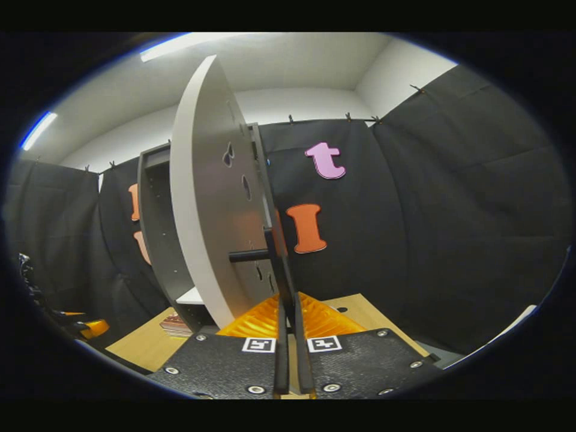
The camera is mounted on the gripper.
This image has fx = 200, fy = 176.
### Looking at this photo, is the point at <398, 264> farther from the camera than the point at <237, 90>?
no

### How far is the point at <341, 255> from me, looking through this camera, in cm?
87.8 cm

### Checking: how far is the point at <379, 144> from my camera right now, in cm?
97.8 cm

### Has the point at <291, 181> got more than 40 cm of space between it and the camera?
yes

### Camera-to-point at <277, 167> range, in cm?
90.5 cm

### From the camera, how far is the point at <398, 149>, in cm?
88.4 cm

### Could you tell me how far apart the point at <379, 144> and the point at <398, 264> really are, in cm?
74.4 cm

